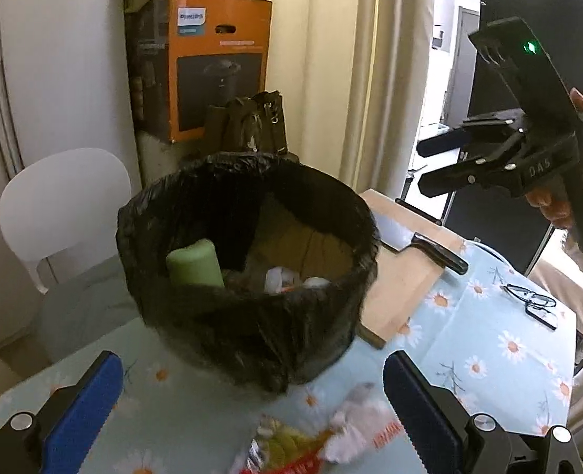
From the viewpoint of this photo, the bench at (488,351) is 40.7 centimetres away.
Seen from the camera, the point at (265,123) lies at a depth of 103.6 centimetres.
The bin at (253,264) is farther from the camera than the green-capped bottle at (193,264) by 8.9 centimetres.
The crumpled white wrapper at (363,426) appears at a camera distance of 25.2 centimetres.
